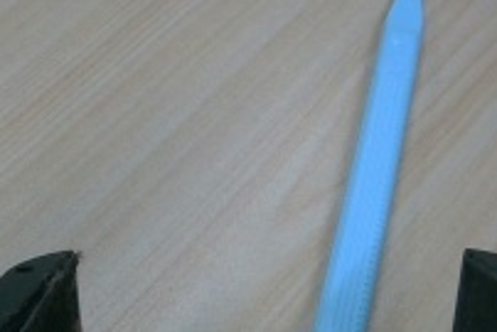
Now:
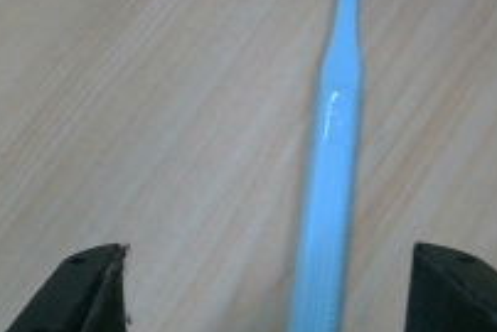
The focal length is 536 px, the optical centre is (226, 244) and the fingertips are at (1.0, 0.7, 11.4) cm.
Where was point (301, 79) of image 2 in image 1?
[366, 28]
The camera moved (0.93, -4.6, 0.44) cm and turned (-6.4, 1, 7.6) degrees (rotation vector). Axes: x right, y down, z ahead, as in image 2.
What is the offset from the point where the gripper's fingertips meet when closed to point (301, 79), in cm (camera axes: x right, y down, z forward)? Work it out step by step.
Match in image 1: (366, 28)
Lens distortion: small
Without the rotation = (366, 28) rotated by (6.4, -1, -7.6) degrees = (328, -61)
Shift in y = -61 − 79 = -140 px
Pixels from centre = -61 − 244 = -305 px
Depth = (focal length × move down − pixels from centre × move ahead) / shift = (536 × (-4.6) − (-305) × 0.44) / (-140) = (-2465.6 − (-134.2)) / (-140) = -2331.4 / (-140) = 16.7 cm
Right of the camera = (x − centre x) × depth / focal length = (301 − 226) × 16.7 / 536 = 2.3 cm
Down from the camera = (y − centre y) × depth / focal length = (79 − 244) × 16.7 / 536 = -5.1 cm
From the fingertips = (right, down, depth) − fingertips = (2.3, -5.1, 16.7) − (1.0, 0.7, 11.4) = (1.3, -5.8, 5.3) cm
Is that point where the fingertips would close? no
